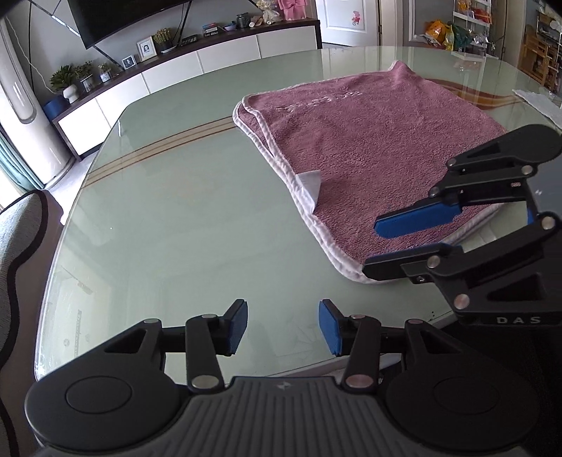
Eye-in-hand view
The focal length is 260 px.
Input: What is the depth value of point (292, 242)? I need it in centimeters.
Output: around 21.5 cm
Input: Point (120, 67) nearer to the lens than point (396, 170)?
Output: no
Input: Can you tell how far point (351, 398) is from the camera? I need it in centimeters.
Output: around 5.5 cm
